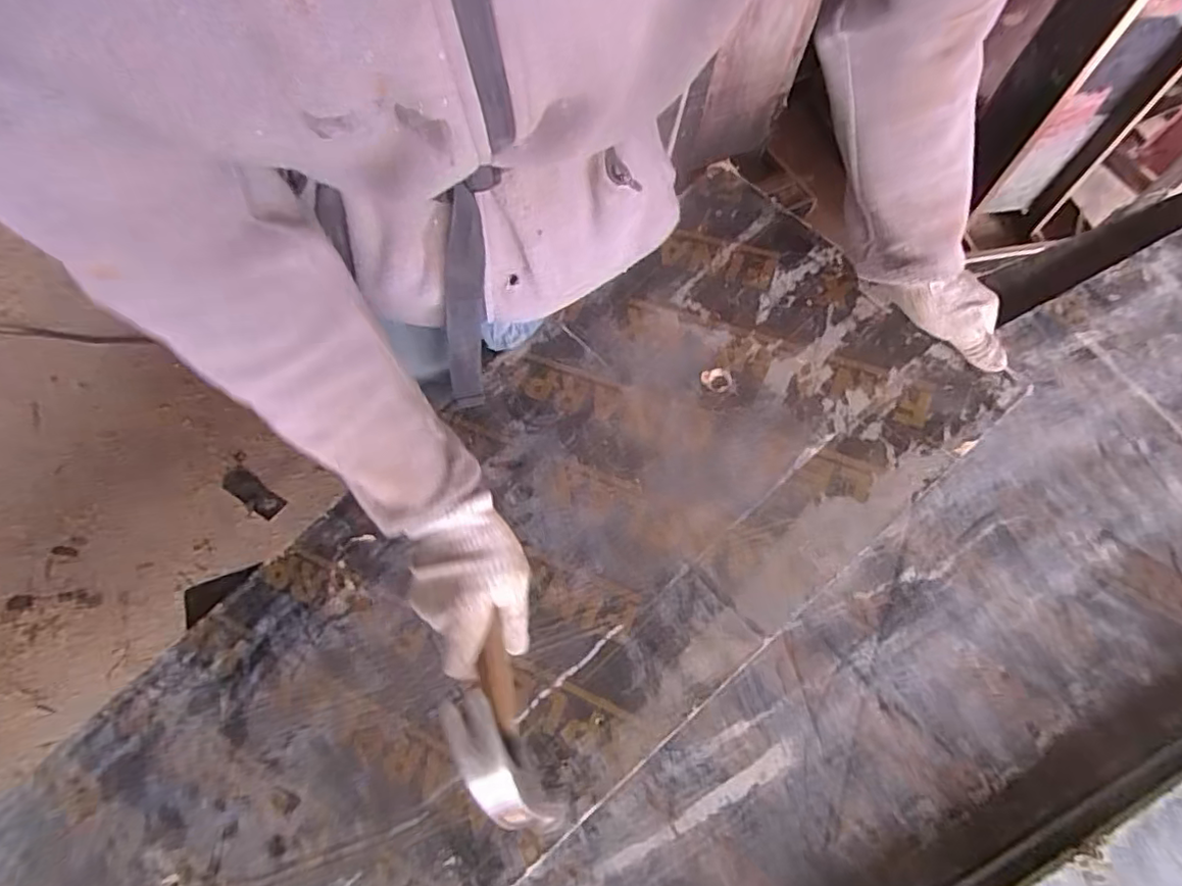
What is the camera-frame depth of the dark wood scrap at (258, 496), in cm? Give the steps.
Edges: (227, 471), (278, 514)
Actual span across the view ≈ 15.9 cm
Apparent span = sqrt((278 - 227)^2 + (514 - 471)^2) = 67 px
Focal length ≈ 600 px
Depth = focal length * actual span / apparent span = 600 * 15.9 / 67 = 142.4 cm
